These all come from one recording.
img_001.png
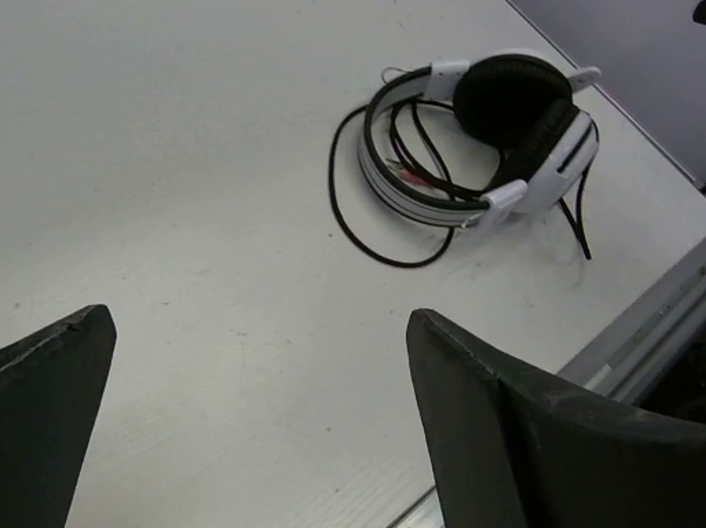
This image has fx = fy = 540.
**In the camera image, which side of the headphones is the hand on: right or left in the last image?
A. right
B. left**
B

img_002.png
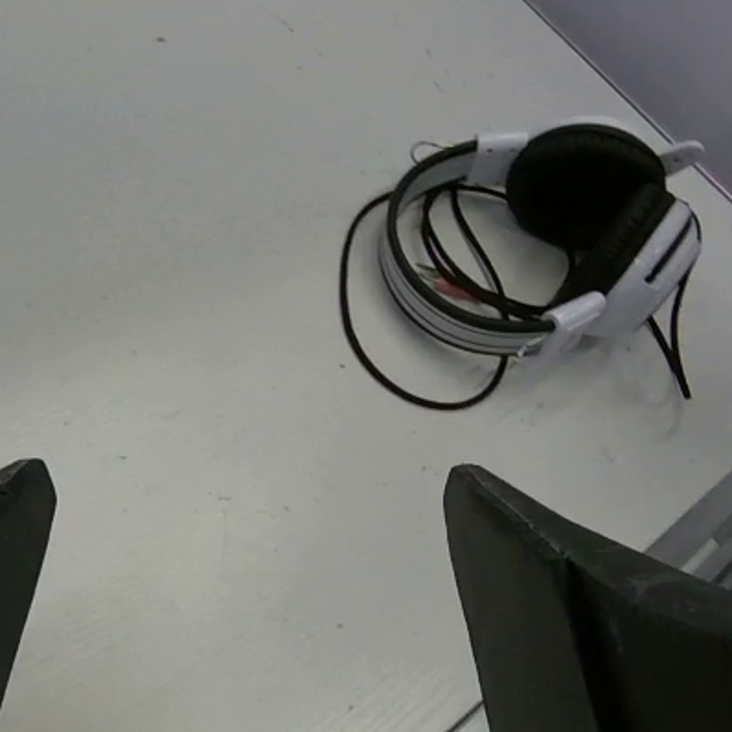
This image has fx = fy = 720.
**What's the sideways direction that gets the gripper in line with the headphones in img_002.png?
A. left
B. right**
B

